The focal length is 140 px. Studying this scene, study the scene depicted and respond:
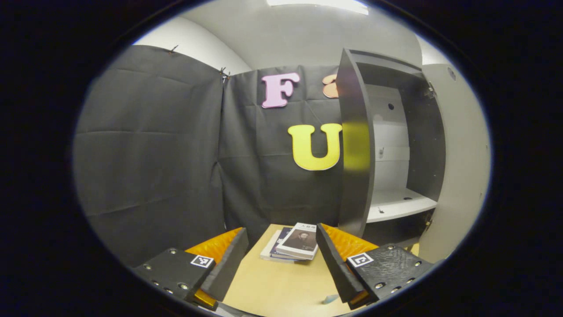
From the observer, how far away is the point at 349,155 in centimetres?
58.2

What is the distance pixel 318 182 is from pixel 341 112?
53.7cm

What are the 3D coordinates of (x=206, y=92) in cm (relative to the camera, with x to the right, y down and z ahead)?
(-59.6, -61.3, 90.2)

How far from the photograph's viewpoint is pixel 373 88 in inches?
22.51

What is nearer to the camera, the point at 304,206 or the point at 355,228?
the point at 355,228

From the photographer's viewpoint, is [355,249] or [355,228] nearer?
[355,249]

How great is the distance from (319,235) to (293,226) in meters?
0.95

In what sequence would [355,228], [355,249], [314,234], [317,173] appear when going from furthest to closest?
[317,173] > [314,234] > [355,228] > [355,249]

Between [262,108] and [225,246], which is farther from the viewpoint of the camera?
[262,108]

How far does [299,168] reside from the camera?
37.48 inches

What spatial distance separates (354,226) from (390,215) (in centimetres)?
14.8

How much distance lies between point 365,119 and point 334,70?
35.52 inches

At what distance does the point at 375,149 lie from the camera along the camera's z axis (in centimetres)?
59.1

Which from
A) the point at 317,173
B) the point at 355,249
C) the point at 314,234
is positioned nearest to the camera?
the point at 355,249

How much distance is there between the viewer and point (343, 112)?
635mm

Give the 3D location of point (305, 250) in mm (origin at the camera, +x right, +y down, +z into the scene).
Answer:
(109, 457, 500)

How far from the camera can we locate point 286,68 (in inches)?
38.74

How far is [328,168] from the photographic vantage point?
0.90 meters

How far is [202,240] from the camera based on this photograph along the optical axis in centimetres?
76.7

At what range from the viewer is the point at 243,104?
104.3 cm

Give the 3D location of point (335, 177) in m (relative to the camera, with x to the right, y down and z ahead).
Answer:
(0.371, 0.137, 0.889)

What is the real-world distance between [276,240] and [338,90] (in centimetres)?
103.3

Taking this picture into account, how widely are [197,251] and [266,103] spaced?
1.09 meters
